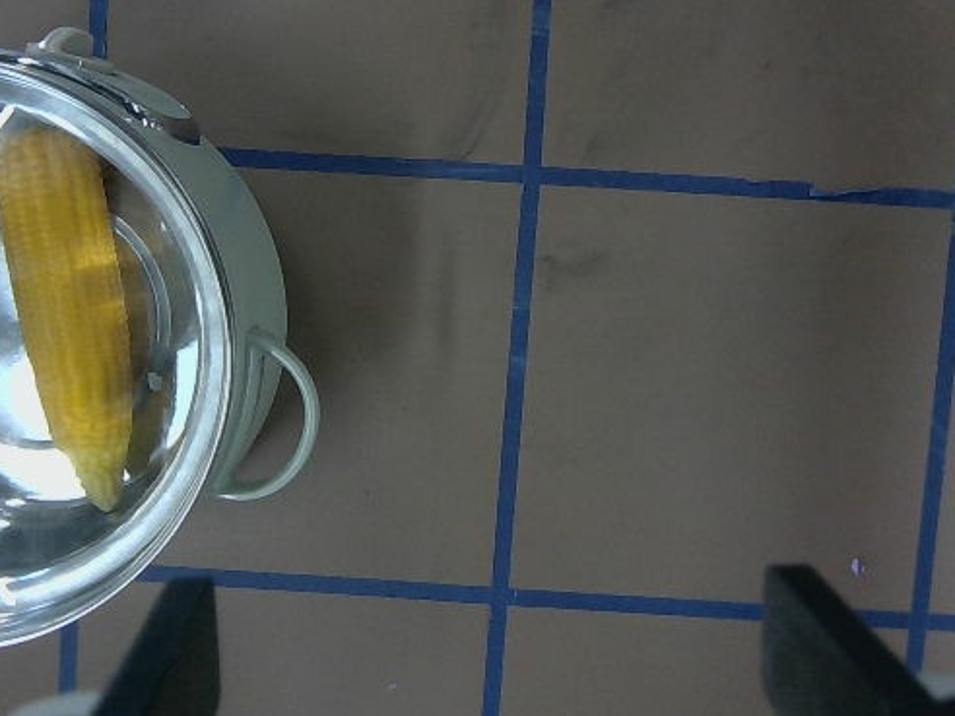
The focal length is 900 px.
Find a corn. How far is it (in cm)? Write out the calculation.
Location: (47, 175)
Edges: (36, 128), (111, 509)
Span in pixels = √((111 - 36)² + (509 - 128)²) = 388 px
True span ≈ 17.0 cm
Depth = focal length · true span / span in pixels = 900 · 17.0 / 388 = 39.4 cm
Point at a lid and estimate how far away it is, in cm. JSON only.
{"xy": [12, 321], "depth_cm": 41.8}
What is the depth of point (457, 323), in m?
0.490
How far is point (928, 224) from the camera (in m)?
0.482
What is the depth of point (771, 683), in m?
0.143
